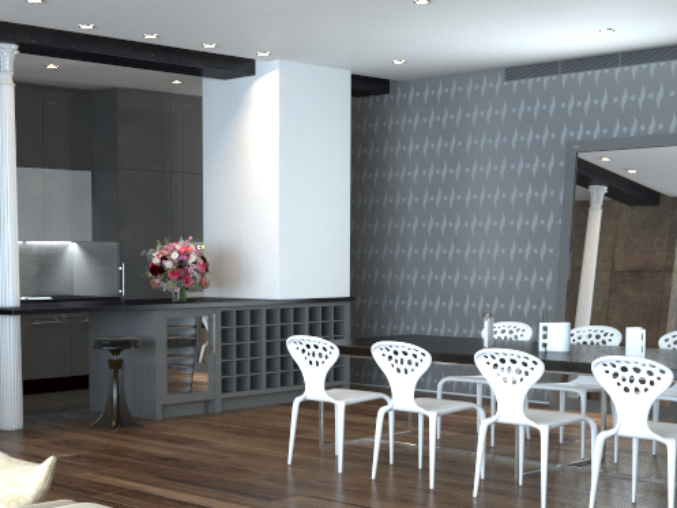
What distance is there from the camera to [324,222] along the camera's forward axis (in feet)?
36.0

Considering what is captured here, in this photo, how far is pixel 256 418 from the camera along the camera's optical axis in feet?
31.8

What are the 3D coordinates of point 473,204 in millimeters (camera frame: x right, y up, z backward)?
(1239, 444, -11393)

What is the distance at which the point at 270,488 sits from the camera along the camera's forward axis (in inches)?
267

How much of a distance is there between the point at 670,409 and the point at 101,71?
18.9ft

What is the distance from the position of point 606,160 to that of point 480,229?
55.5 inches

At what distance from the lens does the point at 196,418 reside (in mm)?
9677

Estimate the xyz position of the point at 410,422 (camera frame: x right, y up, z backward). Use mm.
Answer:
(534, -1249, -8928)

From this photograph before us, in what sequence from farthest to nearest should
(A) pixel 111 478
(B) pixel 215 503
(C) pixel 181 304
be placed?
(C) pixel 181 304 > (A) pixel 111 478 > (B) pixel 215 503

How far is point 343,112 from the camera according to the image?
11.2 m

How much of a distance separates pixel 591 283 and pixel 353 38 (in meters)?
2.91

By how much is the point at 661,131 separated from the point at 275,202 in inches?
127

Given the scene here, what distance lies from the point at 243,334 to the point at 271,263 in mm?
683

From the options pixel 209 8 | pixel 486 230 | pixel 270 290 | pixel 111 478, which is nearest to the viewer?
pixel 111 478

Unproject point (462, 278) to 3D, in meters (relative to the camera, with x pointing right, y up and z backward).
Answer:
(1.16, -0.24, -11.47)

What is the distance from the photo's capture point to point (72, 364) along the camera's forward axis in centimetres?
1161

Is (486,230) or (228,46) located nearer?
(228,46)

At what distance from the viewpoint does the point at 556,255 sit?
10.8 m

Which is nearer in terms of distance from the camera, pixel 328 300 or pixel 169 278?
pixel 169 278

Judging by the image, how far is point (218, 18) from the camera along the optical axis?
28.5 ft

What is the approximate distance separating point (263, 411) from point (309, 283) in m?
1.33

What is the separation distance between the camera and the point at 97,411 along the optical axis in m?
10.1
